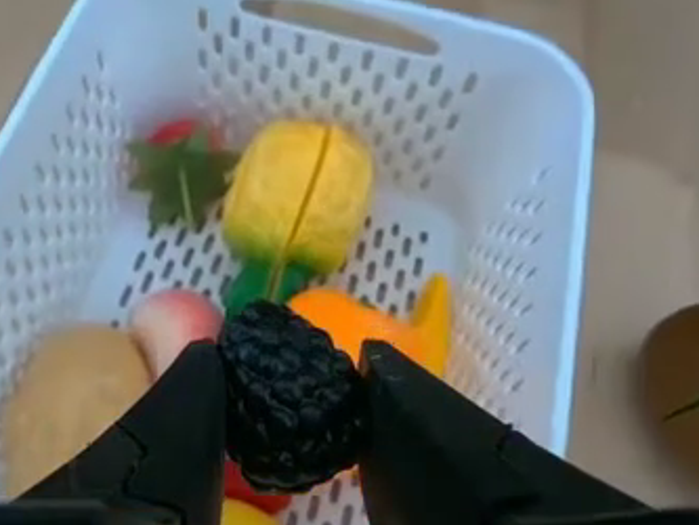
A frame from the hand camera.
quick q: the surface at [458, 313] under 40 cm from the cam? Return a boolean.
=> true
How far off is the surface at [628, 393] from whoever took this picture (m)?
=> 0.251
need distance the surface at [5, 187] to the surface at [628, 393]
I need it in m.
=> 0.212
